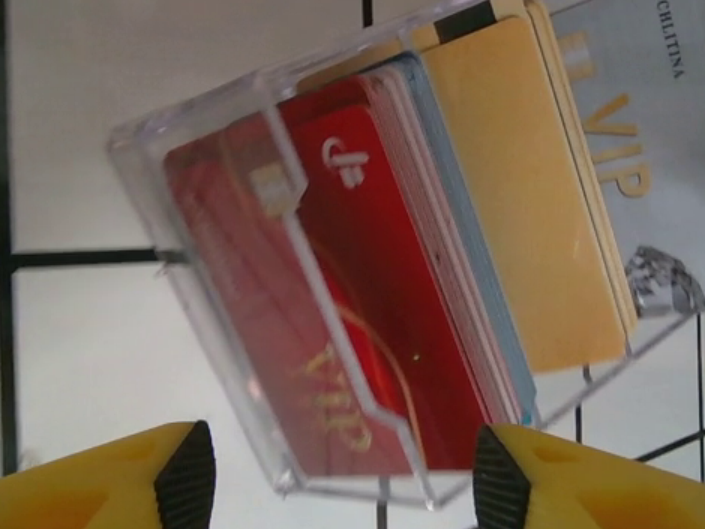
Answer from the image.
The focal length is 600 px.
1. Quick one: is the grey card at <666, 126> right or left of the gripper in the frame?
right
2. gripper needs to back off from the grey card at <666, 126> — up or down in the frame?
down
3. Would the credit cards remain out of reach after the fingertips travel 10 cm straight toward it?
no
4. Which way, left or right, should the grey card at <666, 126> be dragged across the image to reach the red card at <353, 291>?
left
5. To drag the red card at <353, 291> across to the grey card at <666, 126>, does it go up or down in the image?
up
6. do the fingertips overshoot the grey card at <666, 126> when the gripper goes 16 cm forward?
yes
